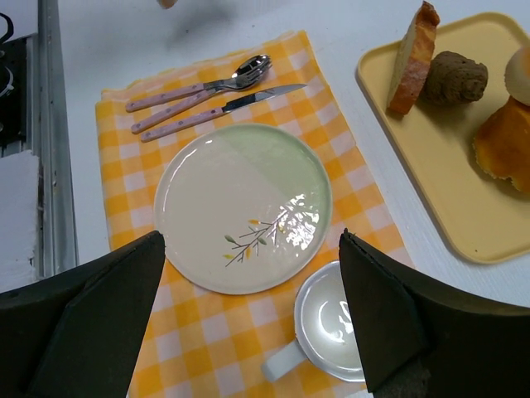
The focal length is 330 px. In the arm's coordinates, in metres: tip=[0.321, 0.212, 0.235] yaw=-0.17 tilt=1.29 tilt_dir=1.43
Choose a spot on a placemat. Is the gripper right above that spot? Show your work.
Placemat: at (209, 340)
Spot straight below the gripper: (277, 297)
Error right in the image ≈ -0.071 m
Error up in the image ≈ -0.043 m
Image right, in the arm's axes = (cos(yaw), sin(yaw)) = (cos(-0.17), sin(-0.17)) = (0.986, -0.169)
Image up, in the arm's axes = (-sin(yaw), cos(yaw)) = (0.169, 0.986)
Move = error right · image right + error up · image up = -0.071 · (0.986, -0.169) + (-0.043) · (0.169, 0.986) = (-0.077, -0.030) m
Target = tip + move = (0.321, 0.212) + (-0.077, -0.030) = (0.244, 0.182) m
Distance to move = √((-0.077)² + (-0.030)²) = 0.083 m
Lined up (within 0.02 m)? 0.083 ≥ 0.02, so no
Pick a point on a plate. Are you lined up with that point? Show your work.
Plate: at (243, 202)
Spot straight below the gripper: (277, 297)
Error right in the image ≈ -0.039 m
Error up in the image ≈ 0.109 m
Image right, in the arm's axes = (cos(yaw), sin(yaw)) = (cos(-0.17), sin(-0.17)) = (0.986, -0.169)
Image up, in the arm's axes = (-sin(yaw), cos(yaw)) = (0.169, 0.986)
Move = error right · image right + error up · image up = -0.039 · (0.986, -0.169) + 0.109 · (0.169, 0.986) = (-0.020, 0.114) m
Target = tip + move = (0.321, 0.212) + (-0.020, 0.114) = (0.301, 0.326) m
Distance to move = √((-0.020)² + 0.114²) = 0.116 m
Lined up (within 0.02 m)? 0.116 ≥ 0.02, so no
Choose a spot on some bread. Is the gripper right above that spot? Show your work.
Bread: at (416, 49)
Spot straight below the gripper: (277, 297)
Error right in the image ≈ 0.157 m
Error up in the image ≈ 0.249 m
Image right, in the arm's axes = (cos(yaw), sin(yaw)) = (cos(-0.17), sin(-0.17)) = (0.986, -0.169)
Image up, in the arm's axes = (-sin(yaw), cos(yaw)) = (0.169, 0.986)
Move = error right · image right + error up · image up = 0.157 · (0.986, -0.169) + 0.249 · (0.169, 0.986) = (0.197, 0.219) m
Target = tip + move = (0.321, 0.212) + (0.197, 0.219) = (0.518, 0.431) m
Distance to move = √(0.197² + 0.219²) = 0.295 m
Lined up (within 0.02 m)? 0.295 ≥ 0.02, so no
